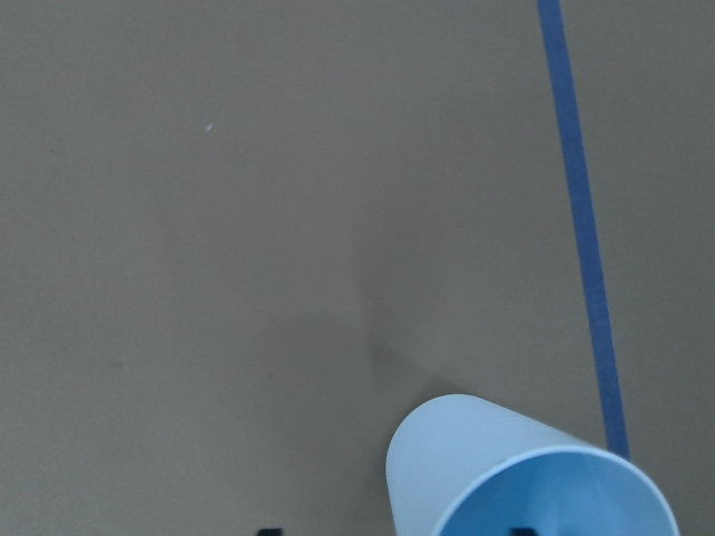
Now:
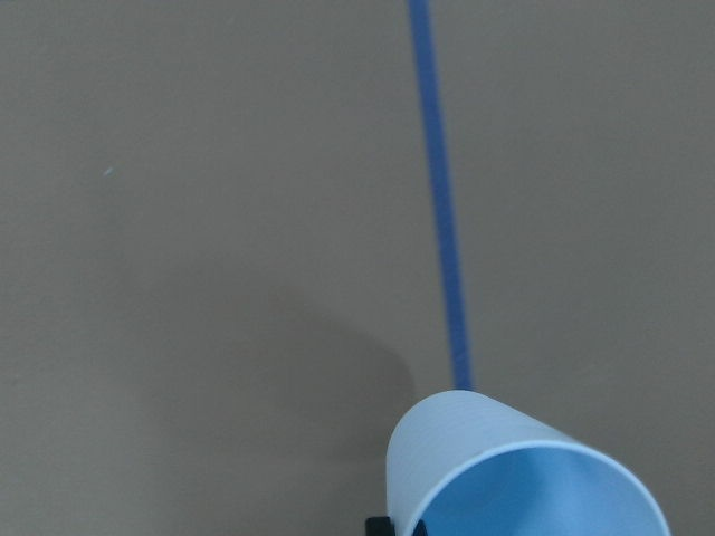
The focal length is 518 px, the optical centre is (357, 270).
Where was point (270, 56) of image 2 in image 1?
out of view
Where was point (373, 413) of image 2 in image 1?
[502, 383]
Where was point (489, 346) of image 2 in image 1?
[626, 303]
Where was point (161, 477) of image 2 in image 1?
[275, 461]
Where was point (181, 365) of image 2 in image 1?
[292, 335]
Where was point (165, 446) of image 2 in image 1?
[278, 426]
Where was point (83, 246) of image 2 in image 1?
[181, 204]
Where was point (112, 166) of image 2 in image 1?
[209, 113]
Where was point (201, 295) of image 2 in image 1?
[311, 256]
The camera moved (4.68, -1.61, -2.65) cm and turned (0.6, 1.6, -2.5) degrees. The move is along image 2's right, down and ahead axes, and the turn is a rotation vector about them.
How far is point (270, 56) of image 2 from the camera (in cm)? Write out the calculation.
In image 1: out of view, so can't triangulate
Estimated depth ≈ 23.5 cm
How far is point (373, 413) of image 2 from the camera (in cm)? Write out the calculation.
In image 1: (502, 383)
Lens distortion: small
Without the rotation = (502, 383) rotated by (-0.6, -1.6, 2.5) degrees = (482, 394)
Parallax in x = 482 − 373 = 109 px
Pixels from centre = 482 − 357 = 125 px
Depth = (focal length × move right − pixels from centre × move ahead) ÷ parallax = (518 × 4.68 − 125 × (-2.65)) ÷ 109 = (2424.24 − (-331.25)) ÷ 109 = 2755.49 ÷ 109 = 25.3 cm
